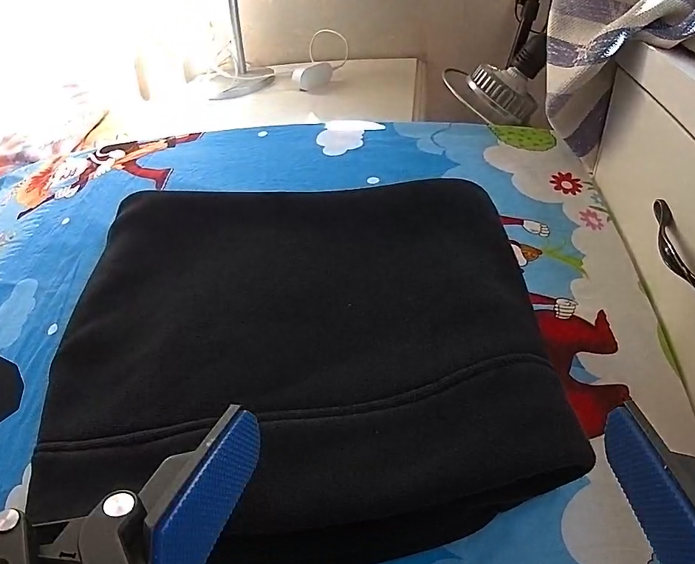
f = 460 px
1. I'm trying to figure out if the point at [284, 163] or the point at [624, 48] is closer to the camera. Which?
The point at [624, 48].
2. What's the distance to the point at [354, 204] from the camera position?
29.7cm.
3. Work out how far the point at [88, 48] is from the camera's viewpoint.
84.4cm.
4. How far is the point at [464, 235] from me, looking through this camera?
26.3cm.
